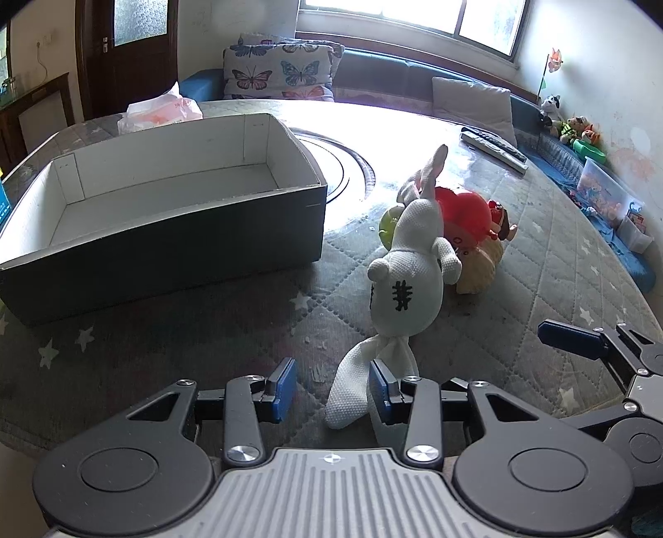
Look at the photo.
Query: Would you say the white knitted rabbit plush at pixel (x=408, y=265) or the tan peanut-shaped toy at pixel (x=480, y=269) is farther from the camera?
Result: tan peanut-shaped toy
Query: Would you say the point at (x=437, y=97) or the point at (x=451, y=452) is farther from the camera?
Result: point at (x=437, y=97)
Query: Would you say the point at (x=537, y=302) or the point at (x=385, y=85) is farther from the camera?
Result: point at (x=385, y=85)
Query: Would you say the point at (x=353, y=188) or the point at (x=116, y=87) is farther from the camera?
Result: point at (x=116, y=87)
